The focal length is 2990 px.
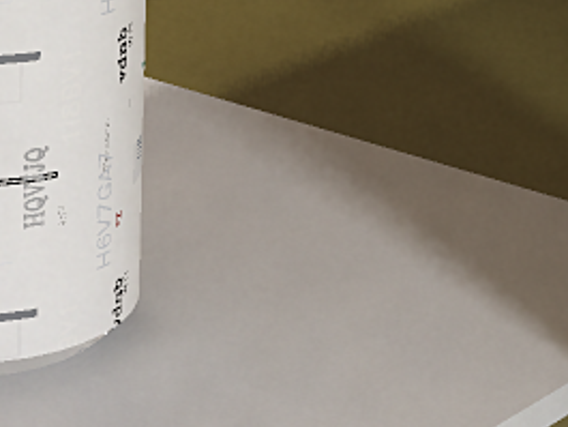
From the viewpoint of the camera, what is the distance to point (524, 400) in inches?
24.81

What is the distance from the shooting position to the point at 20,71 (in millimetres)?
603

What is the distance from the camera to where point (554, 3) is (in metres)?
0.917

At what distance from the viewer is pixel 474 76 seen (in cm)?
85.0

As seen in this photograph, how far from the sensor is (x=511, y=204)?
73.5 cm

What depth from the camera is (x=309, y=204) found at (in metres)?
0.730
